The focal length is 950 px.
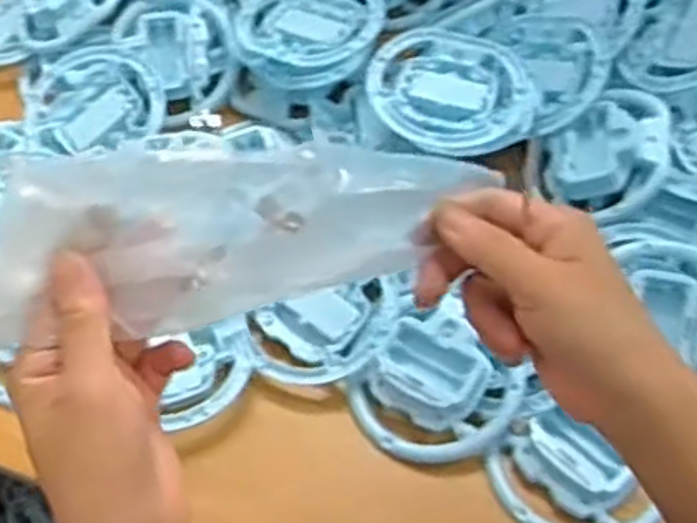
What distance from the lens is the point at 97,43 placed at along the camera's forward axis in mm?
713

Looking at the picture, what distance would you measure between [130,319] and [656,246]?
0.341 meters

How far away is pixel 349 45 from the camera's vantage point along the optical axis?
2.178 feet

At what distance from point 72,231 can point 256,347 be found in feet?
0.763

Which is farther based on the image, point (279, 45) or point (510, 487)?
point (279, 45)

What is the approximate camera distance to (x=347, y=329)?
0.584 metres

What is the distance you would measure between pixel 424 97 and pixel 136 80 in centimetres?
21.2

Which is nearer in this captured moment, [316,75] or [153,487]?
[153,487]

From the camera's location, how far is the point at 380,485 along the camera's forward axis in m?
0.543

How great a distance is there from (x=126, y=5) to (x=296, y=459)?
37.9cm

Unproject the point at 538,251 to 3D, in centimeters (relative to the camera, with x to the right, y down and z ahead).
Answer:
(8.0, -0.4, 40.6)

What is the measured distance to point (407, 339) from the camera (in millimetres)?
566

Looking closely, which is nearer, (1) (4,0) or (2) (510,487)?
(2) (510,487)

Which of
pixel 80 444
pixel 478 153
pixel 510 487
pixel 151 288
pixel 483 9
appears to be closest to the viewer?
pixel 80 444

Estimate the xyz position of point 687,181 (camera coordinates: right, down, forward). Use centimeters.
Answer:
(20.9, -4.9, 59.6)

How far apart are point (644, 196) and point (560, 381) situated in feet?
0.766

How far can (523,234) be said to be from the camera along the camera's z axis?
0.408 metres

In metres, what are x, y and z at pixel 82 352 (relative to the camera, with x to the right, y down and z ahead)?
(-0.100, 0.034, 0.351)

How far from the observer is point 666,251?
576mm

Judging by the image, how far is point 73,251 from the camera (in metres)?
0.363

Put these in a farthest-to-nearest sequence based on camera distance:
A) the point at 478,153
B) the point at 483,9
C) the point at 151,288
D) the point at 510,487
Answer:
the point at 483,9, the point at 478,153, the point at 510,487, the point at 151,288

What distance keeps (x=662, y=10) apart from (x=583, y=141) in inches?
4.48

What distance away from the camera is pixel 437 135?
0.617 meters
